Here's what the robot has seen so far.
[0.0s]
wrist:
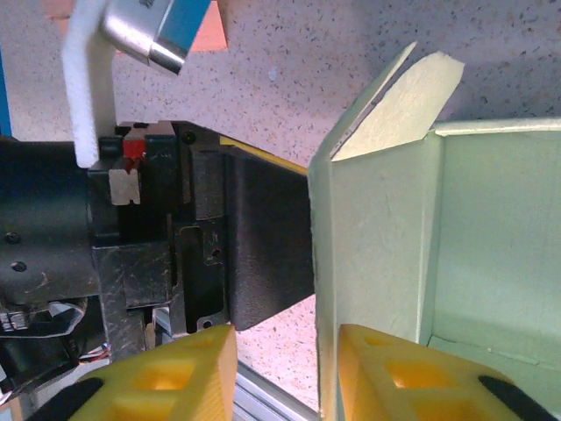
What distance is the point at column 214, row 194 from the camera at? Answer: 104 mm
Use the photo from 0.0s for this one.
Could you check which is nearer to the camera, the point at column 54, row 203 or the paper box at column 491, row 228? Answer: the point at column 54, row 203
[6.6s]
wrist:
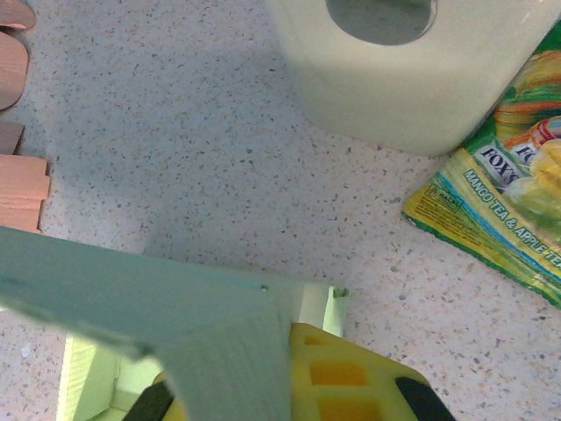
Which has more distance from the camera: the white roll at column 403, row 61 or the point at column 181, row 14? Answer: the point at column 181, row 14
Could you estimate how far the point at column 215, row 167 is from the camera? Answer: 256 mm
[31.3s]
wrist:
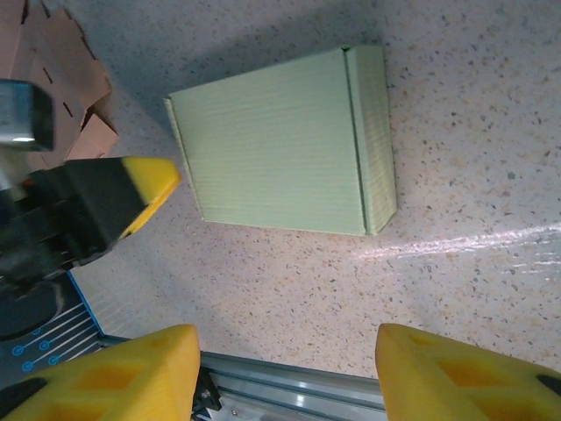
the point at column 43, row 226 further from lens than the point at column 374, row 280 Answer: nope
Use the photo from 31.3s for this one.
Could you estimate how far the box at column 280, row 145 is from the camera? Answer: 205 mm
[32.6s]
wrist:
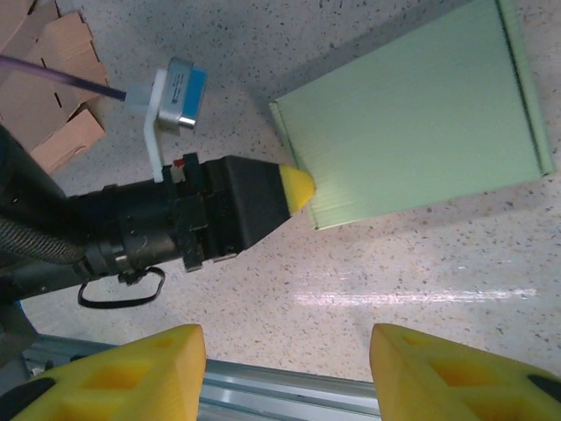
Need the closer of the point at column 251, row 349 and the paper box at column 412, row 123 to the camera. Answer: the paper box at column 412, row 123
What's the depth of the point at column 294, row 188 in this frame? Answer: 225 mm
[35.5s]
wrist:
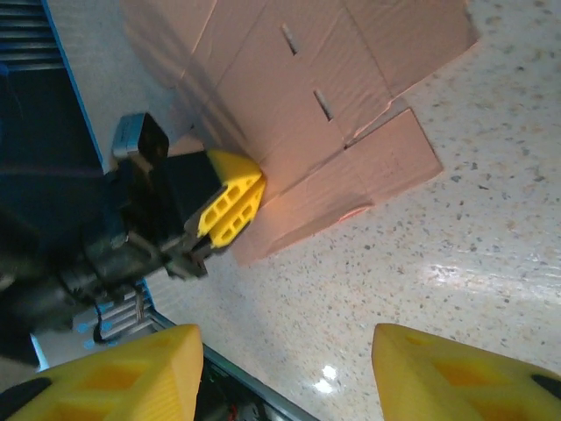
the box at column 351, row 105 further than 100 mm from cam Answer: yep
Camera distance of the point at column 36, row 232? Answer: 224 mm
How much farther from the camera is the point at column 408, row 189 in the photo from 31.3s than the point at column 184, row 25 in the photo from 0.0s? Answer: 115 mm
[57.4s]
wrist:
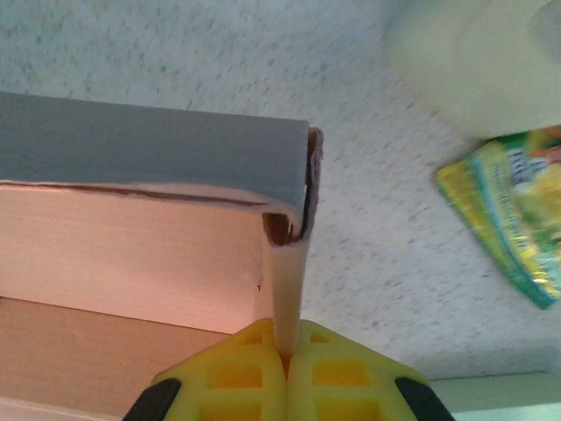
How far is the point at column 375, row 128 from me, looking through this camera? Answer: 253 mm
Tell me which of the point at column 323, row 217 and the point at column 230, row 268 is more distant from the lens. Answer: the point at column 323, row 217
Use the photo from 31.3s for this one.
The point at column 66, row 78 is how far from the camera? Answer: 374 mm
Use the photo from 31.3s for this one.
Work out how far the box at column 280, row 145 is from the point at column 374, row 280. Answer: 125 mm
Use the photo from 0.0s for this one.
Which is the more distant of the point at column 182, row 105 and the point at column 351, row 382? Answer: the point at column 182, row 105
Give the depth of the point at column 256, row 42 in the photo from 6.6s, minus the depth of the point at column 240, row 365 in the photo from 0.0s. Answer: -86 mm
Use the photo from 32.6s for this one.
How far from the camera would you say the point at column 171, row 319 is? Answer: 438 mm
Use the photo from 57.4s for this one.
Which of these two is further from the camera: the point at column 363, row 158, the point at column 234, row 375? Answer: the point at column 363, row 158
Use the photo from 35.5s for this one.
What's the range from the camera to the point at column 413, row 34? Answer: 150 mm
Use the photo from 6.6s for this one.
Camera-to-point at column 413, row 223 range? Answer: 215 mm
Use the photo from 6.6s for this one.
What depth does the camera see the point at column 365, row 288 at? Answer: 212 mm
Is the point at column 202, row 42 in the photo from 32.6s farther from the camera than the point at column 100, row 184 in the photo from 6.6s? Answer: yep
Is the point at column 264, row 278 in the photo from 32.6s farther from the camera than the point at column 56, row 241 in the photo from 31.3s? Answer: yep
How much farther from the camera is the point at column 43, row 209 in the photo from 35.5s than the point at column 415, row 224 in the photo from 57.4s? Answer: 362 mm
